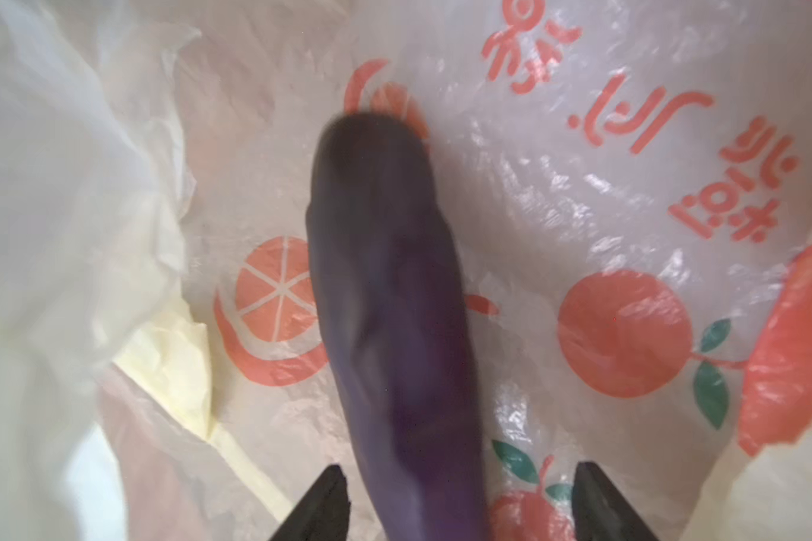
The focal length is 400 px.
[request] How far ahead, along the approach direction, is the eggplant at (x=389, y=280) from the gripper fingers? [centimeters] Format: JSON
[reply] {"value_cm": 4.7}
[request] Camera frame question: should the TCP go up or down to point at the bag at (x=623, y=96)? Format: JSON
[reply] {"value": "up"}
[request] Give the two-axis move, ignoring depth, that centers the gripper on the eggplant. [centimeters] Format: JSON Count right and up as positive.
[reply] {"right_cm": -2.0, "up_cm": 2.5}
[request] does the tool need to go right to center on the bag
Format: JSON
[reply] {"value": true}
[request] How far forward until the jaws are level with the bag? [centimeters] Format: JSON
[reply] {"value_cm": 5.4}
